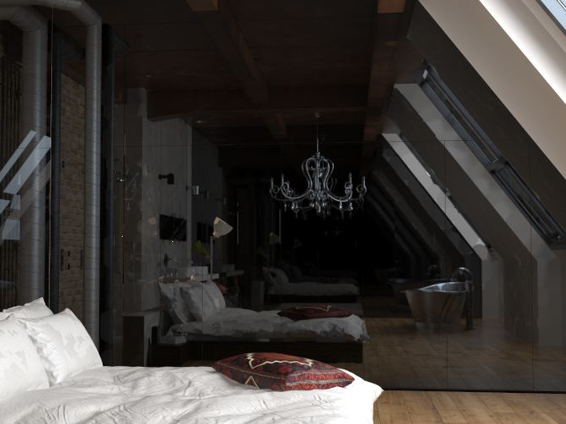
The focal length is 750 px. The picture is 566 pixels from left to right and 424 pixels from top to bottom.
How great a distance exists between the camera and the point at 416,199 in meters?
6.06

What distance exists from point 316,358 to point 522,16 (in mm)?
3008

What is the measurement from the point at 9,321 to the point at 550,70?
3.67 meters

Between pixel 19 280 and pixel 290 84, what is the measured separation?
2.70m

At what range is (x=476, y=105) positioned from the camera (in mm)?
6057

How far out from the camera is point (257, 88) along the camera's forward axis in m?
6.22

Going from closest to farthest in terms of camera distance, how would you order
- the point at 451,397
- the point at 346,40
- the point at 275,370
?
the point at 275,370 < the point at 451,397 < the point at 346,40

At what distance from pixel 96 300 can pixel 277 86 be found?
231 centimetres

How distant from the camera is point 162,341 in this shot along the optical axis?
617 centimetres

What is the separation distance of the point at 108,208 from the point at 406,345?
2.72m

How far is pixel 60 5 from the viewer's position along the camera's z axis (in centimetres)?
566

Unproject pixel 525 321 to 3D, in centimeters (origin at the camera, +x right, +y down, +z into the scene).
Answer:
(191, 87, 592)

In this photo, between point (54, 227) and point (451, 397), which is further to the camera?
point (54, 227)

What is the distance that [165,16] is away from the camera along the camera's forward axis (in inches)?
249

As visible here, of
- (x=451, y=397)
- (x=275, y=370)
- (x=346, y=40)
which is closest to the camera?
(x=275, y=370)

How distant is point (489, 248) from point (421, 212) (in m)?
0.60

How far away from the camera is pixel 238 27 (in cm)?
627

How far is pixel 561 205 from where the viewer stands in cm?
595

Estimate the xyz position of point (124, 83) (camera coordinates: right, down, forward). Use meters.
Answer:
(-1.35, -1.09, 6.33)

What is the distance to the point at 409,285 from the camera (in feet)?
19.8

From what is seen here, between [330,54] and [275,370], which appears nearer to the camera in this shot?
[275,370]

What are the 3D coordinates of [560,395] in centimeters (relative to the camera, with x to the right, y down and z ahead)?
(213, 141, 576)

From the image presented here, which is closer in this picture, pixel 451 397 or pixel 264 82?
pixel 451 397
